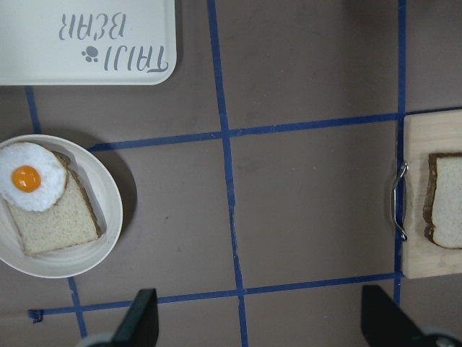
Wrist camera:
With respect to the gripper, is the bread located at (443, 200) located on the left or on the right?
Right.

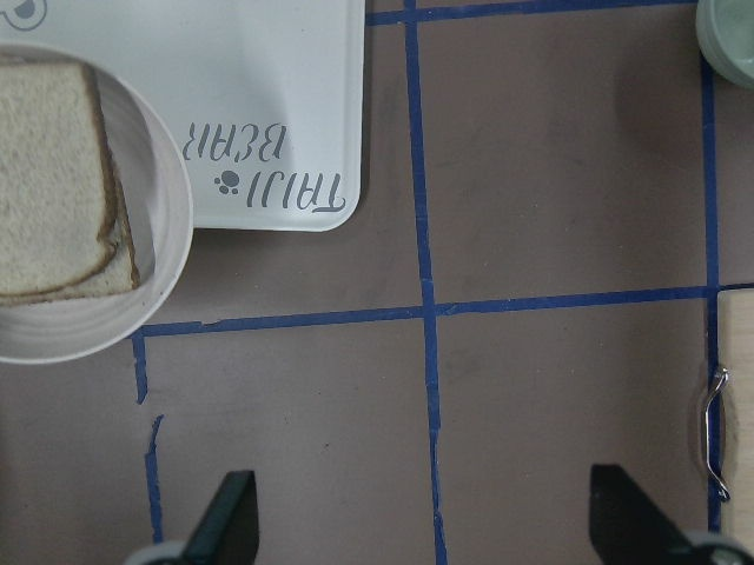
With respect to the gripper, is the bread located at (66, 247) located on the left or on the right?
Left.

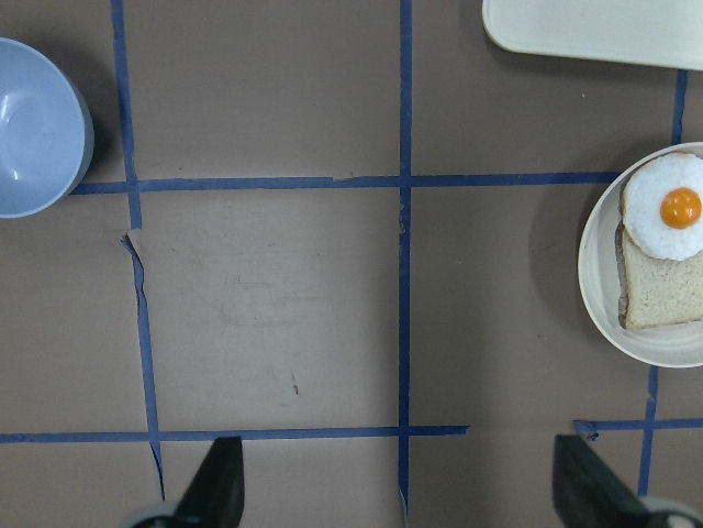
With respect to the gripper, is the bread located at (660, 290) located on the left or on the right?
Right.

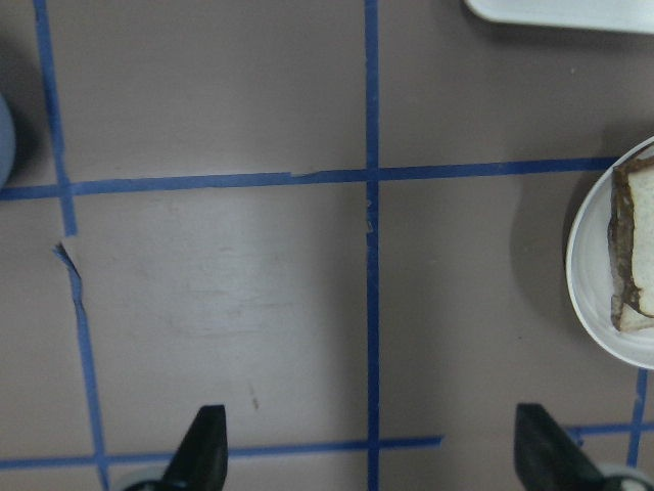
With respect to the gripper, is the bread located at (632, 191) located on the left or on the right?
Right.

